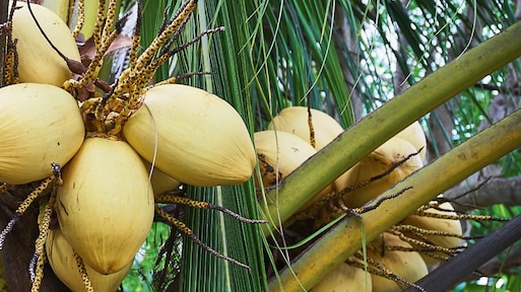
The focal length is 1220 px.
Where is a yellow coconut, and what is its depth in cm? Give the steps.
Location: (106, 204)
Edges: (103, 138), (107, 274)
Size in pixels = √((107 - 103)² + (274 - 138)²) = 136 px
Physical size ≈ 21.7 cm
Distance = focal length · physical size / size in pixels = 1220 · 21.7 / 136 = 194.7 cm
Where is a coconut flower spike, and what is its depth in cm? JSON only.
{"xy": [27, 205], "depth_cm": 196.6}
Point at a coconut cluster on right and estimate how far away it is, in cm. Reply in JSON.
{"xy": [355, 192], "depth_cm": 256.8}
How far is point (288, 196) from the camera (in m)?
2.352
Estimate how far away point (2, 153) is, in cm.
189.1
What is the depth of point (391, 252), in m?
2.631
